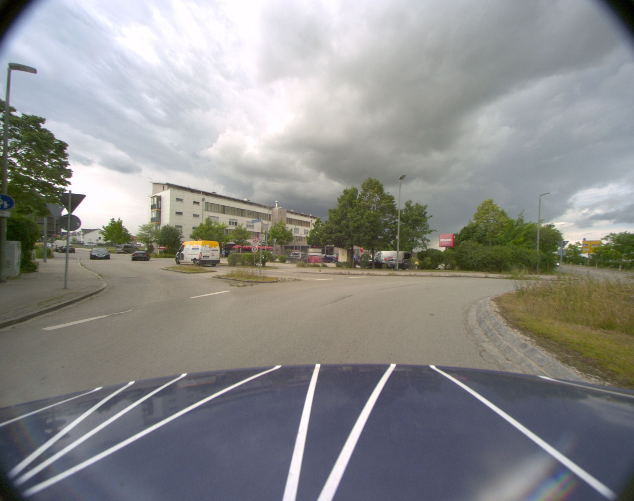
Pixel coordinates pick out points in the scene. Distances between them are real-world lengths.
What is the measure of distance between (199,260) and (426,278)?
19190 mm

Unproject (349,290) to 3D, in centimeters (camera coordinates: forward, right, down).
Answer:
(998, 141, 167)

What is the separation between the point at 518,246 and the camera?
24623mm

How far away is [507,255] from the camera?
20.1 metres

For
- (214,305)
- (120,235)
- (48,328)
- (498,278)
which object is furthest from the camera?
(120,235)

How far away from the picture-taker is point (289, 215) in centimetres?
7242

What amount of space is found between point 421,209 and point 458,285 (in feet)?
40.2

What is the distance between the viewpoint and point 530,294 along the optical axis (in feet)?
20.4

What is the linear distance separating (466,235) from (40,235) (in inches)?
1403

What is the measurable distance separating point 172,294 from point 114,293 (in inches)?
82.9

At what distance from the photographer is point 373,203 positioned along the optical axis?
810 inches

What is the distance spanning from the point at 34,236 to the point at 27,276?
2118 mm

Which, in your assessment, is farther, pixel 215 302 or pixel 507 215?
pixel 507 215

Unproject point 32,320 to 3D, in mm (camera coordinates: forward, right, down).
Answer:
(4970, -6380, 1498)

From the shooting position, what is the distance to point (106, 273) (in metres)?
14.7

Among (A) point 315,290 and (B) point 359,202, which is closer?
(A) point 315,290

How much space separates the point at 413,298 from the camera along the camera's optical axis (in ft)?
27.6

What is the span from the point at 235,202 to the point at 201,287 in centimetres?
5141

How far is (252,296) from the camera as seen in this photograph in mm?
8187

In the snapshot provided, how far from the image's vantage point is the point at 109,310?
20.2 ft

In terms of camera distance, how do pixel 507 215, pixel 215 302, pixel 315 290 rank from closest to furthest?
1. pixel 215 302
2. pixel 315 290
3. pixel 507 215

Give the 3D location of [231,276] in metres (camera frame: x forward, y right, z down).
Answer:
(12.52, -4.89, 1.33)

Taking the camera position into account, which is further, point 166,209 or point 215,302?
point 166,209
